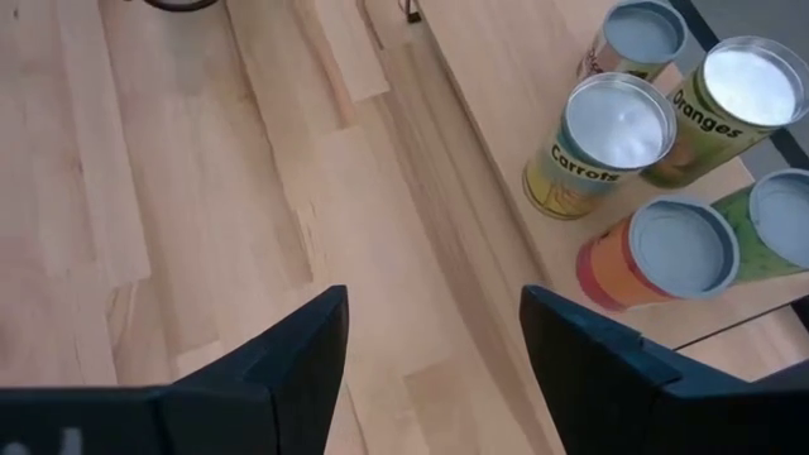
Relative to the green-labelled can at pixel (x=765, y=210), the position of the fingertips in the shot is lower.
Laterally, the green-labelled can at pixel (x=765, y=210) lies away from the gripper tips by 218 millimetres to the right.
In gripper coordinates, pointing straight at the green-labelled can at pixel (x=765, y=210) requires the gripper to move down.
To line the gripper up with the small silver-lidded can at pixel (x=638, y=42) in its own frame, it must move 81 millimetres up.
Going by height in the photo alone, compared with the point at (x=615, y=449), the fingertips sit higher.
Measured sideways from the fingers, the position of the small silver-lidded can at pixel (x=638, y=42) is 176 millimetres to the right.
